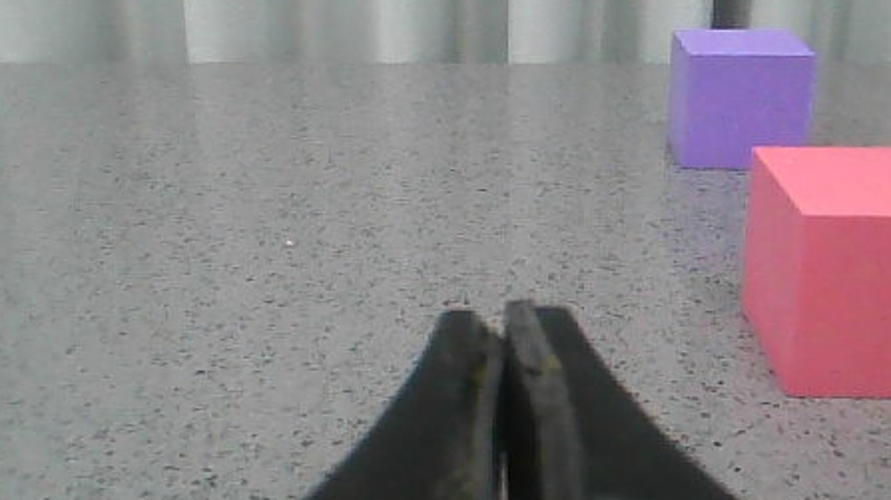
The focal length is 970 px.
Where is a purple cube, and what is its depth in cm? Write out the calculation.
Location: (740, 80)
Edges: (670, 99), (812, 99)
Apparent size = 812 - 670 = 142 px
Actual size ≈ 6.9 cm
Depth = focal length * actual size / apparent size = 970 * 6.9 / 142 = 47.1 cm
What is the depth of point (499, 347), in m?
0.111
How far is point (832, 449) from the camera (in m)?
0.274
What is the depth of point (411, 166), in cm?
49.6
